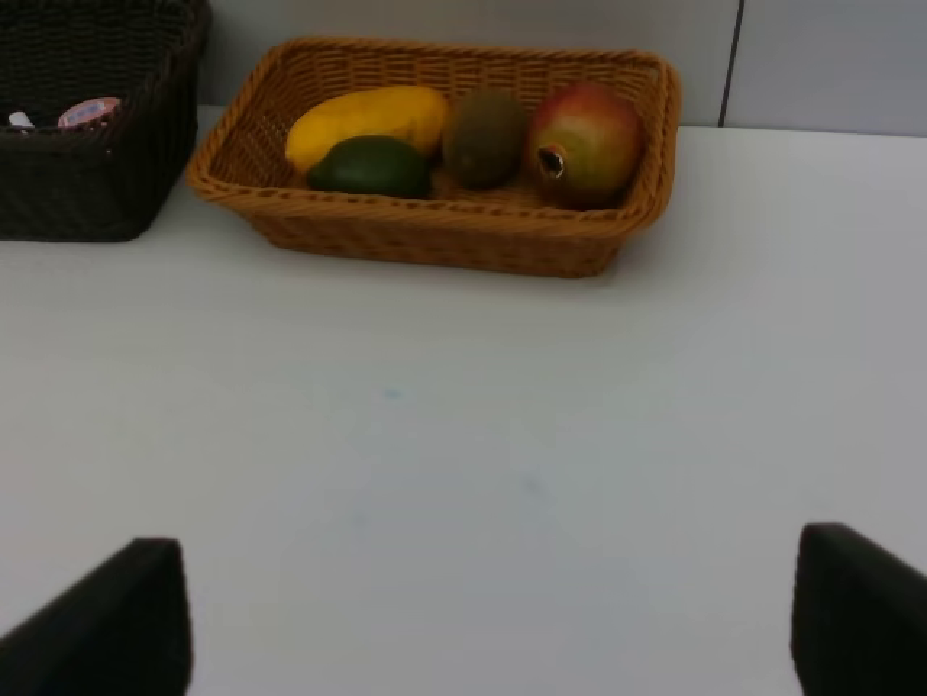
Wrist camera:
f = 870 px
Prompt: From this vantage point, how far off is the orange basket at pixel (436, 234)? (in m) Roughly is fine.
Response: ~0.54 m

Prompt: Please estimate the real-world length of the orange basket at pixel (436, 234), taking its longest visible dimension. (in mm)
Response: ~297 mm

